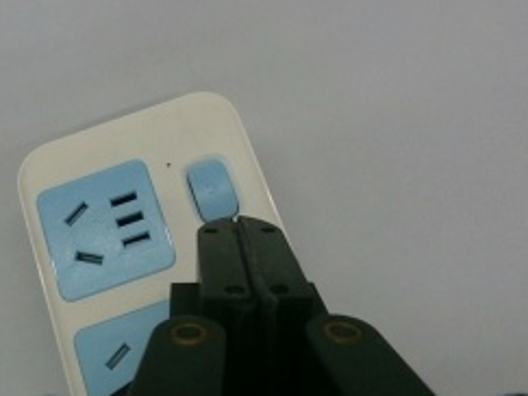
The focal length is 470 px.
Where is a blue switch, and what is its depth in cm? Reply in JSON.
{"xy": [211, 186], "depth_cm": 13.6}
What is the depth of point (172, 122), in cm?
14.2
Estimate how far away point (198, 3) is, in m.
0.185
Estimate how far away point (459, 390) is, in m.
0.148
